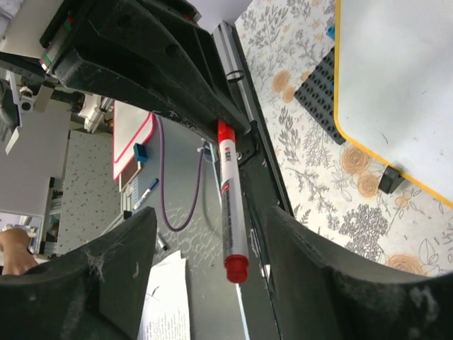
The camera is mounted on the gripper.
Input: Give the distance from the end effector fingertips to the marker seen at [233, 219].
Output: 12 millimeters
Input: How much reach is still needed along the approach axis to get level with the whiteboard seen at [422, 49]?
Output: 149 millimeters
Input: If I wanted my jaws lined up with the whiteboard seen at [422, 49], how far would I slide sideways?
Output: right by 168 millimeters
